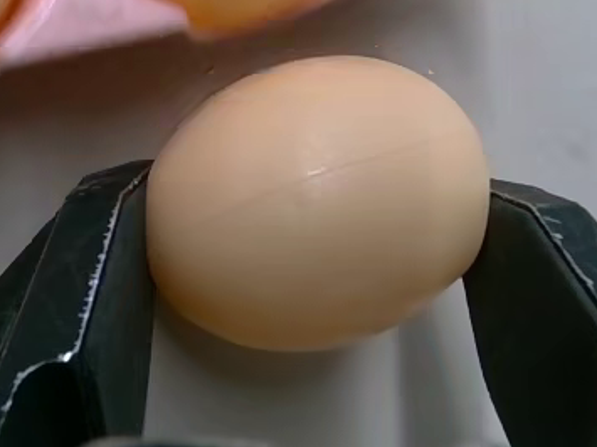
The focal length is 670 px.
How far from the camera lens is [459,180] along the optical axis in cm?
8.2

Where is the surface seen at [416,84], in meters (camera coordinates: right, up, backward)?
(0.015, 0.018, -0.086)

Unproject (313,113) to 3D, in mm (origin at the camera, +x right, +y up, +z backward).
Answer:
(2, 13, -78)

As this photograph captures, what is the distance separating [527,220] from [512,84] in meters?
0.064

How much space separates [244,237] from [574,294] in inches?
1.38

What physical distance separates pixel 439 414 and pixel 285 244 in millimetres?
49

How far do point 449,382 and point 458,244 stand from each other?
3.6cm

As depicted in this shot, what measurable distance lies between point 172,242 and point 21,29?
3.0 cm

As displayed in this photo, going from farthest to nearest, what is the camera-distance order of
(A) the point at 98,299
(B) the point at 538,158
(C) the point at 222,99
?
(B) the point at 538,158, (C) the point at 222,99, (A) the point at 98,299

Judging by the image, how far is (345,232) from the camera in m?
0.076

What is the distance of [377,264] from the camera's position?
0.256 ft

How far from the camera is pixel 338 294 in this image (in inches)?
3.08

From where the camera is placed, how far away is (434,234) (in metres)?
0.080

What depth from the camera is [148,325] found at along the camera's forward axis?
0.087 meters

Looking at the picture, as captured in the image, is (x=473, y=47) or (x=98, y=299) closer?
(x=98, y=299)

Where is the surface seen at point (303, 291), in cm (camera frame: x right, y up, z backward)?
(0.0, -0.8, -7.7)

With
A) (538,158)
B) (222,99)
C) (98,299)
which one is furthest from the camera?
(538,158)

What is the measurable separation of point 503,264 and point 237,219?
0.034 m

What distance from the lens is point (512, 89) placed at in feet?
0.442

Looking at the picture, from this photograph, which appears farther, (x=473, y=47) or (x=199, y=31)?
(x=473, y=47)

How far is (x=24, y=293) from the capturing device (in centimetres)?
6.7

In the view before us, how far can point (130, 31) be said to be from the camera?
76mm

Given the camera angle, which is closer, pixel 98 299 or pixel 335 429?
pixel 98 299
